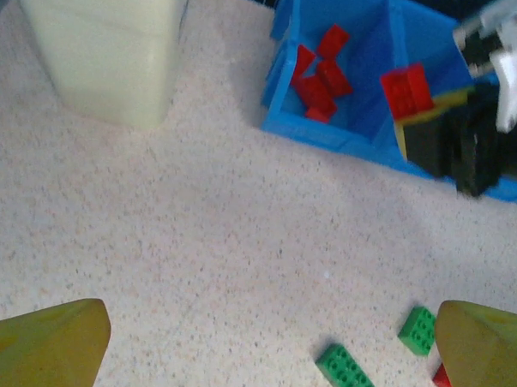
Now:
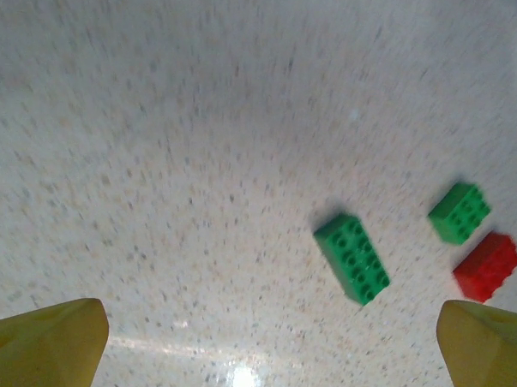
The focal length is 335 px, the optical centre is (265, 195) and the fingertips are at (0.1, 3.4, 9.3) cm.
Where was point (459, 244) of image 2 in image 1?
[426, 355]
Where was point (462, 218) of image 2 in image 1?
[420, 334]
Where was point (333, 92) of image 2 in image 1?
[310, 263]
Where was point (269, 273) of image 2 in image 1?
out of view
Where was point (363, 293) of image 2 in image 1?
out of view
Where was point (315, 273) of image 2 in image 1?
out of view
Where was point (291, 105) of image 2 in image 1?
[285, 277]
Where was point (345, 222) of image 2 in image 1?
[334, 349]
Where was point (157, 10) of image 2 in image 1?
[201, 238]
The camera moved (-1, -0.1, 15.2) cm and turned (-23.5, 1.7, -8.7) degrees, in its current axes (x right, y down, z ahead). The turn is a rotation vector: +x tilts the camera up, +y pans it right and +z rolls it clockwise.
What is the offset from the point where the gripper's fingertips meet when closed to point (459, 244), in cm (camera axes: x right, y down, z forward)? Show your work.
Match in image 1: (426, 355)
Lens distortion: small
With the camera's turn undone = (426, 355) rotated by (23.5, -1.7, 8.7) degrees = (384, 225)
Disparity in x = 384 - 459 = -75 px
Pixels from centre = 384 - 265 = 119 px
Depth = (focal length * move right - pixels from centre * move ahead) / disparity = (335 * (-1) - 119 * 15.2) / (-75) = (-335 - 1808.8) / (-75) = -2143.8 / (-75) = 28.6 cm
Right of the camera: about 16.8 cm
Down from the camera: about 4.2 cm
Offset = (right, down, depth) - fingertips = (16.8, 4.2, 28.6) - (0.1, 3.4, 9.3) = (16.7, 0.8, 19.3) cm
Would closing now pinch that exact spot? no
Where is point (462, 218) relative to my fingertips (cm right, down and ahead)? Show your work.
Match in image 1: (420, 334)
Lens distortion: small
With the camera's turn undone = (420, 334) rotated by (23.5, -1.7, 8.7) degrees = (385, 208)
Disparity in x = 385 - 462 = -77 px
Pixels from centre = 385 - 265 = 120 px
Depth = (focal length * move right - pixels from centre * move ahead) / disparity = (335 * (-1) - 120 * 15.2) / (-77) = (-335 - 1824) / (-77) = -2159 / (-77) = 28.0 cm
Right of the camera: about 16.6 cm
Down from the camera: about 2.0 cm
Offset = (right, down, depth) - fingertips = (16.6, 2.0, 28.0) - (0.1, 3.4, 9.3) = (16.5, -1.4, 18.7) cm
Would closing now pinch that exact spot? no
